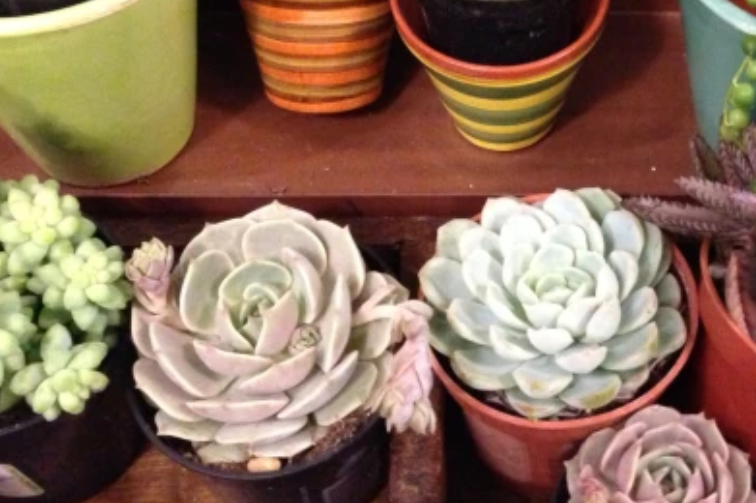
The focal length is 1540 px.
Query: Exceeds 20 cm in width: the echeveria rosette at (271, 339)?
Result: nope
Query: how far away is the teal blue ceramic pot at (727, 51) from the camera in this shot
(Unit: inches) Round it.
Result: 23 in
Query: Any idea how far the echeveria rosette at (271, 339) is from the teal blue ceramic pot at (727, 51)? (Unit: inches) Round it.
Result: 8 in
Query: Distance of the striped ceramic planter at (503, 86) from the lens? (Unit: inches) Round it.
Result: 24 in
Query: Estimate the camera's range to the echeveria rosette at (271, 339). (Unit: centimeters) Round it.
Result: 53 cm
